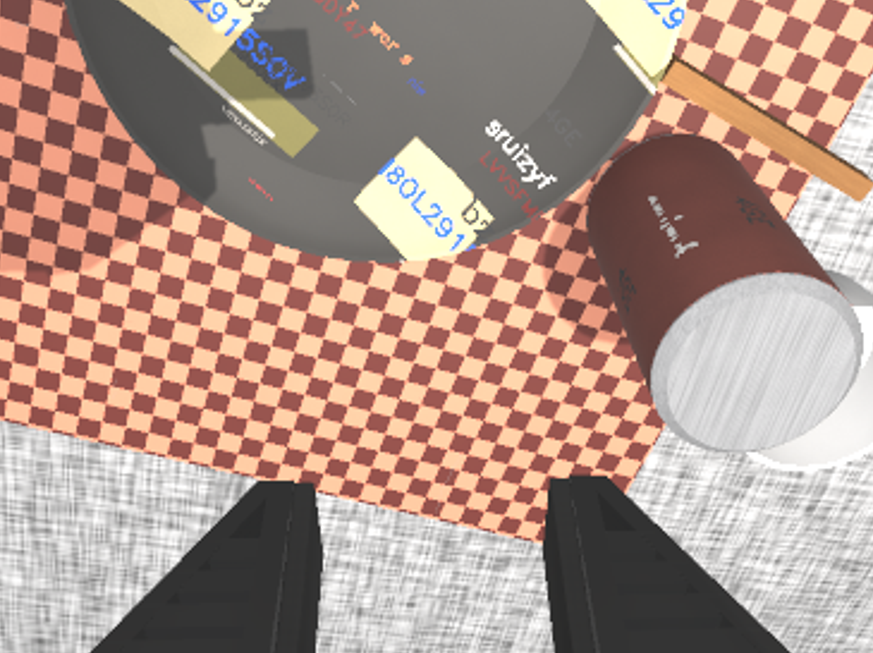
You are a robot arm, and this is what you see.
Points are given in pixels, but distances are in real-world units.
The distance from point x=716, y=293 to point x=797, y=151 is 12.1 centimetres.
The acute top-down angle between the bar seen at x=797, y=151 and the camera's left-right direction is 30°.
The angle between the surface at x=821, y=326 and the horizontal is 0°.
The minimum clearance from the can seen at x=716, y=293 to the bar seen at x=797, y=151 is 0.9 centimetres.
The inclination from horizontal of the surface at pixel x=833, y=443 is 85°.
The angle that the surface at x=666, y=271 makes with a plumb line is 0°.
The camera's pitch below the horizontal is 59°.
